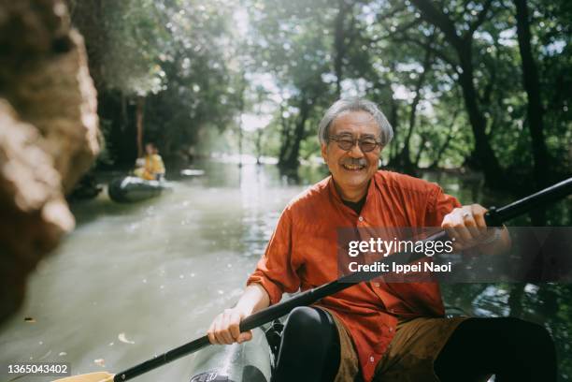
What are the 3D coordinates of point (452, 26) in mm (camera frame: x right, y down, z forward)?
(4777, -4697, 10523)

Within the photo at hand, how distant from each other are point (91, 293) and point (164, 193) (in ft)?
29.8

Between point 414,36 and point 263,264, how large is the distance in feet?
51.8

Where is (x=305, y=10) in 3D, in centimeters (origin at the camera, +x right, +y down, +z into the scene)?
(68, -634, 1295)

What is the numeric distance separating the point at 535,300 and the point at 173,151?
119 ft

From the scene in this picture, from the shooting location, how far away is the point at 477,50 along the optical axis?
15.3 m

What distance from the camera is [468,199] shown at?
1300 cm

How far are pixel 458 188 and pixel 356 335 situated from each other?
17.0m

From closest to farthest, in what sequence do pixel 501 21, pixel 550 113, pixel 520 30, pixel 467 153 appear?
pixel 520 30 → pixel 550 113 → pixel 501 21 → pixel 467 153

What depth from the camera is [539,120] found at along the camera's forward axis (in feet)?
24.8

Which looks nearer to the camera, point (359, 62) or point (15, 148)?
point (15, 148)

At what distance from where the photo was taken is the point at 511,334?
64.1 inches

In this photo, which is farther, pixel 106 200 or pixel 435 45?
pixel 435 45

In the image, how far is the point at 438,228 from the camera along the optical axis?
2.03 metres

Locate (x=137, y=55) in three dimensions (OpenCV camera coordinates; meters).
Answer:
(-4.68, -4.27, 11.62)

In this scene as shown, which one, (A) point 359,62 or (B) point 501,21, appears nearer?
(B) point 501,21

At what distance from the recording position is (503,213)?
158 centimetres

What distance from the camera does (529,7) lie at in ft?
29.3

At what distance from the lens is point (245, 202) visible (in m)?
12.4

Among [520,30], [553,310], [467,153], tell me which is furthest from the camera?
[467,153]

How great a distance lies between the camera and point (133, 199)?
11.0 m

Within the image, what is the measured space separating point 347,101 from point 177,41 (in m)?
15.7

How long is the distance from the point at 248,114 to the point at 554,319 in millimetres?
40095
